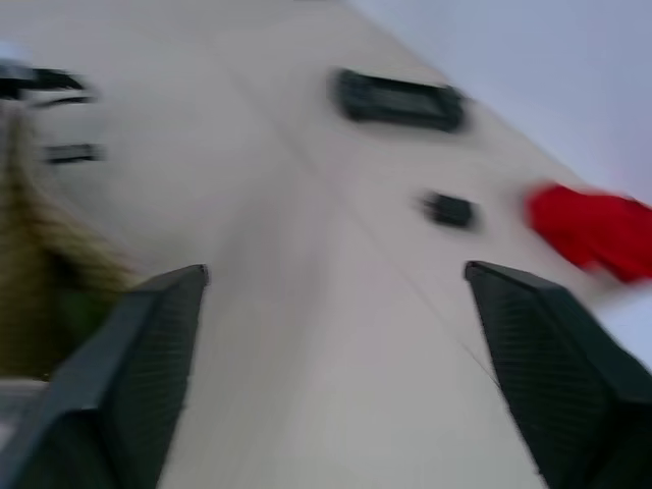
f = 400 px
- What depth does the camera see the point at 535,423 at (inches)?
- It's roughly 2.9 in from the lens.
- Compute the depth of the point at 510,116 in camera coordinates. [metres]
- That's 0.605 m.
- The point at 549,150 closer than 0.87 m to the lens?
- Yes.
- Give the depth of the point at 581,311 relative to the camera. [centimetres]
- Somewhere near 6.9 cm.
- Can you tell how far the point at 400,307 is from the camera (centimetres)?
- It's 35.6 cm away.
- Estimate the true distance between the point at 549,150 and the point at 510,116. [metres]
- Close to 0.077 m.
